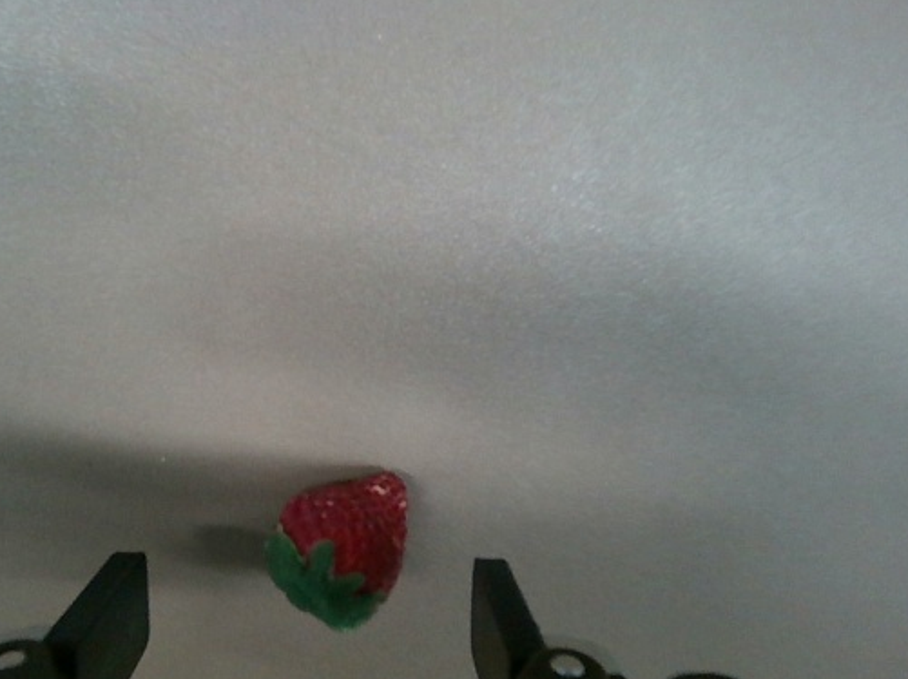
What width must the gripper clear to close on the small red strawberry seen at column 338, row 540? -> ~3.0 cm
